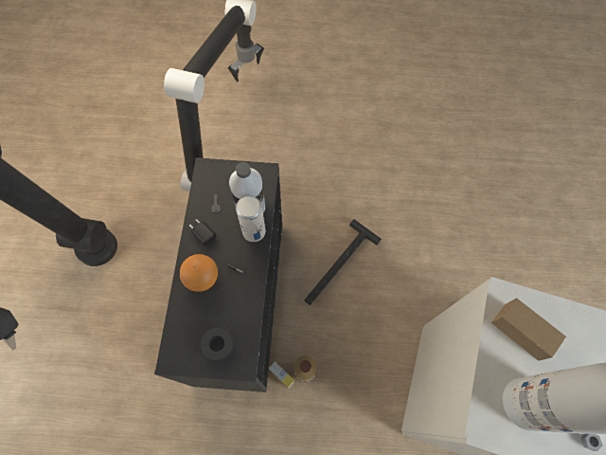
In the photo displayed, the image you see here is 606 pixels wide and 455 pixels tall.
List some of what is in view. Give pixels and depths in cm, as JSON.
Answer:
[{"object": "hammer", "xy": [343, 258], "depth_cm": 138.9}, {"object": "bottle", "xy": [305, 369], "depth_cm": 115.2}]

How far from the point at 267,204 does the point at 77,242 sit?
59.9 cm

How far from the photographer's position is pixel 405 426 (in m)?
1.190

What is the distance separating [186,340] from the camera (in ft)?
3.062

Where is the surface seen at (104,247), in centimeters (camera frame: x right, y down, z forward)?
(-61.4, 6.3, 137.9)

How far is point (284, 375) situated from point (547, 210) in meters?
1.027

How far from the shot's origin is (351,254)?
140.6 cm

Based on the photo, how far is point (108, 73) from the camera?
1693mm

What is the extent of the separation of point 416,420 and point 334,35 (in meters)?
1.433

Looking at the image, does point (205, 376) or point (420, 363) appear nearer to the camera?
point (205, 376)

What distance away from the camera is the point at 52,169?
60.04 inches

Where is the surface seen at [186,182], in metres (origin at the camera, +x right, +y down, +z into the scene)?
(-0.336, -0.129, 1.279)

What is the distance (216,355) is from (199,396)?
41.9cm

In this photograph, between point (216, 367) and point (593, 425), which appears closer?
point (593, 425)

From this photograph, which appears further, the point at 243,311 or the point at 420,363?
the point at 420,363

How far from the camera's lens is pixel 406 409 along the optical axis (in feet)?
4.051

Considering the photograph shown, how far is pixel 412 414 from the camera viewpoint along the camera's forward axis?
1.157m

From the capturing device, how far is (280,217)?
1380 mm
